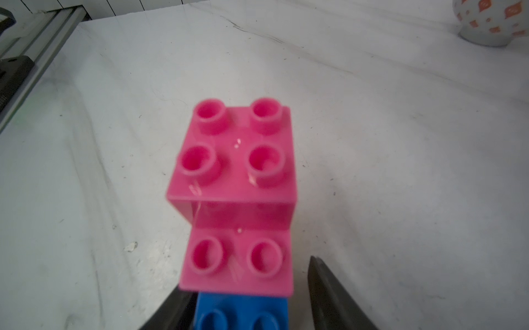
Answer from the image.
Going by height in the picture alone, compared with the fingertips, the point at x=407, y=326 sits lower.
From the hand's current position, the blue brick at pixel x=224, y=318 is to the left.
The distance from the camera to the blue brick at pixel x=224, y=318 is 6 cm.
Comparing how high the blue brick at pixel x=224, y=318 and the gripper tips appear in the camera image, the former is lower.
